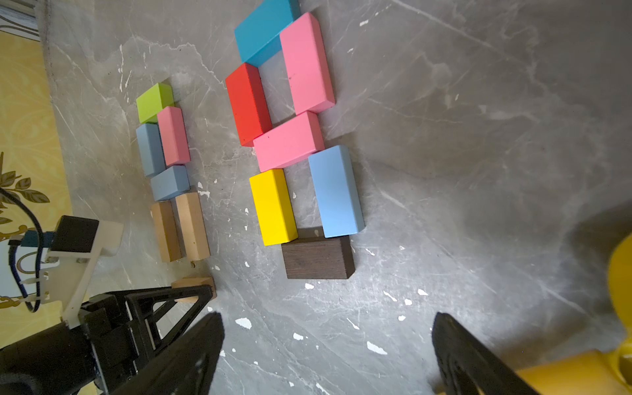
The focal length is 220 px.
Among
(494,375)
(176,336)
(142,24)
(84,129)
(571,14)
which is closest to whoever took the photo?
(494,375)

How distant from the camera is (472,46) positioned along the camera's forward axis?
0.126 m

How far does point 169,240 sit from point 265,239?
0.595ft

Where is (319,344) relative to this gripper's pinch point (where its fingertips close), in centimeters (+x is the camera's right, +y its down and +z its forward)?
(-0.3, 7.3, 10.8)

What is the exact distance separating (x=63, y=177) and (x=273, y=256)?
650 mm

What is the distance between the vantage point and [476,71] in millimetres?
126

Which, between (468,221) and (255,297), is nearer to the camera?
(468,221)

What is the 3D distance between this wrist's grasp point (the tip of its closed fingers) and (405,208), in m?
0.092

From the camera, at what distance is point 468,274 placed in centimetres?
13.9

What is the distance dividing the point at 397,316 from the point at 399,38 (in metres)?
0.179

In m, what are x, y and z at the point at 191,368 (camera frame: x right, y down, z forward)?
(-0.047, 0.057, 0.080)

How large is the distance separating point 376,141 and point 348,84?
1.76 inches

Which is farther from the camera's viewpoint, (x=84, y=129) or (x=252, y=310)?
(x=84, y=129)

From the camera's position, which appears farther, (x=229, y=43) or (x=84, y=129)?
(x=84, y=129)

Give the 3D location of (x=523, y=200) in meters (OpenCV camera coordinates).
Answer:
(0.110, 0.001, 0.123)

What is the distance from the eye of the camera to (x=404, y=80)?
145 millimetres

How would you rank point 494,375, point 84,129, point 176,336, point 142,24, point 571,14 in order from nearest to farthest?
point 494,375
point 571,14
point 176,336
point 142,24
point 84,129

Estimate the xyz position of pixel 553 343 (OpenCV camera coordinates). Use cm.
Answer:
(12.8, 7.5, 12.3)

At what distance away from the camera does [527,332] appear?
12.8 centimetres

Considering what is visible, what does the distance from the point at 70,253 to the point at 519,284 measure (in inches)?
12.84

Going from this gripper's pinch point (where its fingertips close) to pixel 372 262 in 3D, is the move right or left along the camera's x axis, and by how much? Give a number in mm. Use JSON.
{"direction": "right", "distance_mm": 37}

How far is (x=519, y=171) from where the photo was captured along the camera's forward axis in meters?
0.122

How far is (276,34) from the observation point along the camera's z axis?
0.172 m

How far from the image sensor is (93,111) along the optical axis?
388mm

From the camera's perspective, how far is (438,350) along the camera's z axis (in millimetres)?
92

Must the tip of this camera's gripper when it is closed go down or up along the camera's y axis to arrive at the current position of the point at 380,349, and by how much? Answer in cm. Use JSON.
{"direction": "down", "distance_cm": 5.9}

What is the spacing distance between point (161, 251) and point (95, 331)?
0.456 feet
